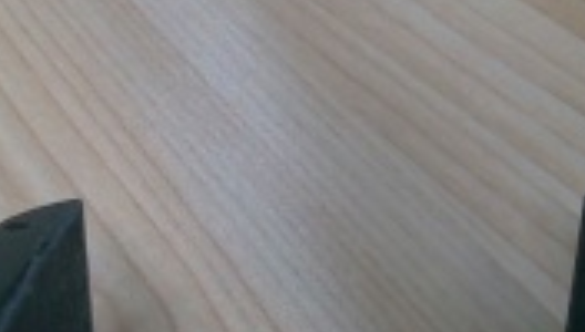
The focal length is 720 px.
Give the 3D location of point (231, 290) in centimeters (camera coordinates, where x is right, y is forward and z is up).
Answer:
(-0.9, 10.7, -1.9)

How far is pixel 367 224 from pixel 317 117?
2.2 centimetres

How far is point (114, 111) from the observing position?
12.4cm

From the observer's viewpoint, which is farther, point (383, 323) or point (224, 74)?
point (224, 74)

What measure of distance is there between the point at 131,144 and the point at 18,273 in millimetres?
52

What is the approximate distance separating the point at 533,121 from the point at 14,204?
0.287 ft

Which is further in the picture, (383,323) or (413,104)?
(413,104)

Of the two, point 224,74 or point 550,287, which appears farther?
point 224,74

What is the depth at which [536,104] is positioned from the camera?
5.00 inches

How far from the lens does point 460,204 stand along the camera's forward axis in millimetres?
116

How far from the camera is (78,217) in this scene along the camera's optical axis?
85mm

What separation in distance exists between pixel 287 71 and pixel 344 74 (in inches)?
0.40

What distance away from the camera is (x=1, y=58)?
0.425 feet

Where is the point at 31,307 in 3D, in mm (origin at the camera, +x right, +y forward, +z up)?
(-26, 70, -14)

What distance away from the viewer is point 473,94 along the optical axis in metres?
0.128

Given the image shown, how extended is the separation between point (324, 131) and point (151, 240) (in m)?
0.034

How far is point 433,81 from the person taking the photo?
129 millimetres

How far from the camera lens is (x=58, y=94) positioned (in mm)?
125

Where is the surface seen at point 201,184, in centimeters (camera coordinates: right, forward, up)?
(-1.5, 11.7, -0.3)

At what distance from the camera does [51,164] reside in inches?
4.64
